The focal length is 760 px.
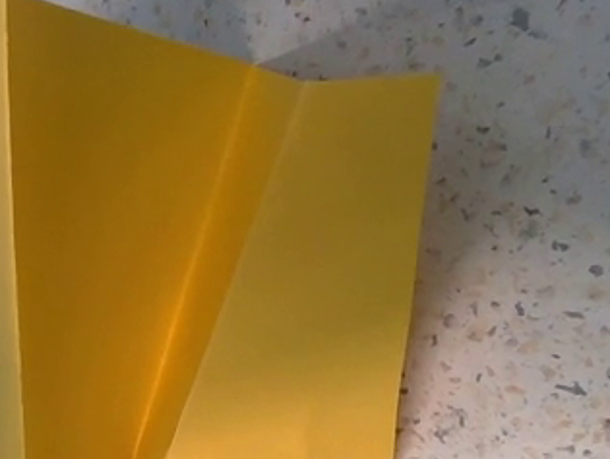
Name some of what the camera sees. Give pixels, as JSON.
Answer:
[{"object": "paper plane", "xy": [188, 326]}]

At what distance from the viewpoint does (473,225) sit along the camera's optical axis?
5.79 inches

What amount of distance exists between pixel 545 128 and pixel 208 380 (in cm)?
7.7

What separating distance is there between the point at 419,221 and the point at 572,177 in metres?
0.03

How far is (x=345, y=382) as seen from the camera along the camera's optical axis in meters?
0.14

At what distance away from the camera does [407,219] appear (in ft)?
0.46

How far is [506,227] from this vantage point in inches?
5.66

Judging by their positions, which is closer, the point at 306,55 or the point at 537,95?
the point at 537,95

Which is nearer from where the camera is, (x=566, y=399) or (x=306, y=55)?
(x=566, y=399)

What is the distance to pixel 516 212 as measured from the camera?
14.3 centimetres

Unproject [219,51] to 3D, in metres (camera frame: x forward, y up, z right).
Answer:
(0.176, 0.040, -0.019)

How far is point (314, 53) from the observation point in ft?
0.54

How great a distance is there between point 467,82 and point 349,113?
0.03m

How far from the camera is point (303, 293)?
14.0 cm

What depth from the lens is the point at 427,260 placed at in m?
0.15

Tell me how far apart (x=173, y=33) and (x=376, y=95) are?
0.219 feet

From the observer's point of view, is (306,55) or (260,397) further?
(306,55)

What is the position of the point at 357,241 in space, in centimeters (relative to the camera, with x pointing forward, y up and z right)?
(14.0, -0.2, 1.0)
